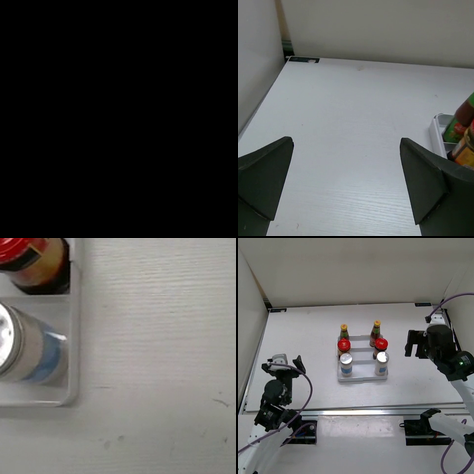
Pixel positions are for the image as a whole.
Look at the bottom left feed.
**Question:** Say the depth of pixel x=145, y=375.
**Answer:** 43.1 cm

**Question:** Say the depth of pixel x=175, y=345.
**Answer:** 43.0 cm

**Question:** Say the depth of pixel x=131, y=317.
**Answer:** 43.8 cm

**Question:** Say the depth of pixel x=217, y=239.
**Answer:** 43.3 cm

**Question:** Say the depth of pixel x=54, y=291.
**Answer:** 43.0 cm

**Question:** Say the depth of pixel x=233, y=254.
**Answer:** 43.0 cm

